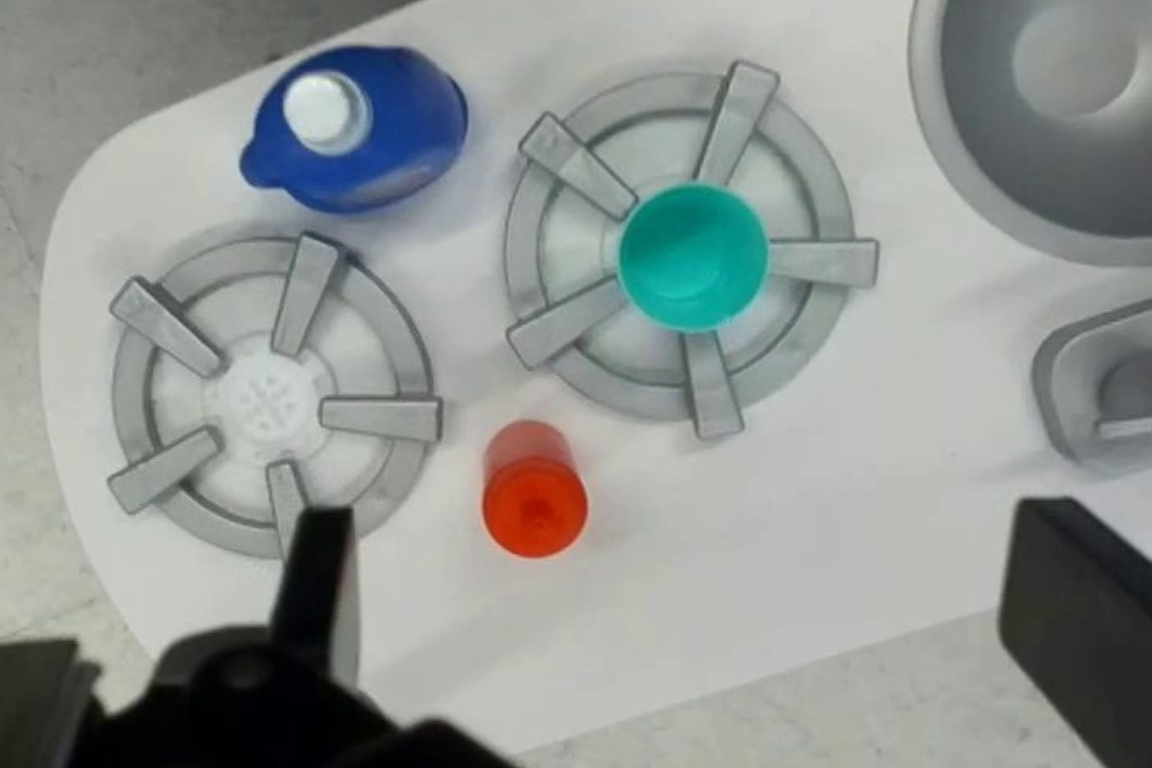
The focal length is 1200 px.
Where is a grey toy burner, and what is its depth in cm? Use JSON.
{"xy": [281, 413], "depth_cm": 47.7}
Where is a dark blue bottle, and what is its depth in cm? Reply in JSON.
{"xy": [360, 116], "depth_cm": 36.0}
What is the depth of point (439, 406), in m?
0.46
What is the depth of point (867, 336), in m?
0.46
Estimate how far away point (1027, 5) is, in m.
0.47
